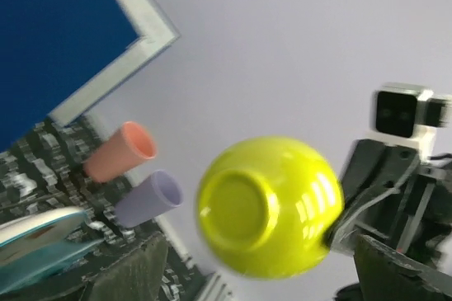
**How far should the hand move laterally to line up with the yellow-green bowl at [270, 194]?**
right 0.2 in

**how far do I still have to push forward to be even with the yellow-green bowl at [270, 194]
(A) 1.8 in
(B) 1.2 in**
(A) 1.8 in

